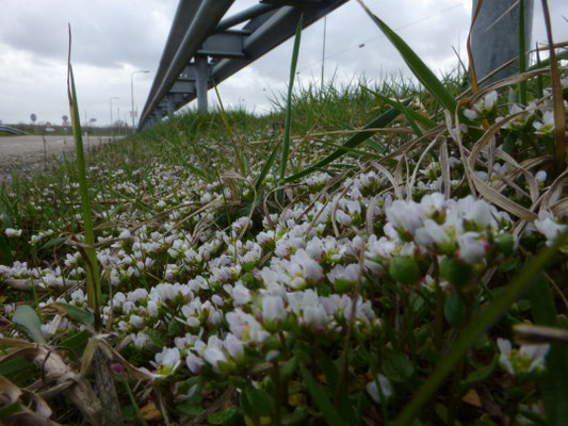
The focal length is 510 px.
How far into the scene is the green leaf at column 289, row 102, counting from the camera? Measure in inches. 16.4 in.
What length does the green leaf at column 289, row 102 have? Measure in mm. 130 mm.
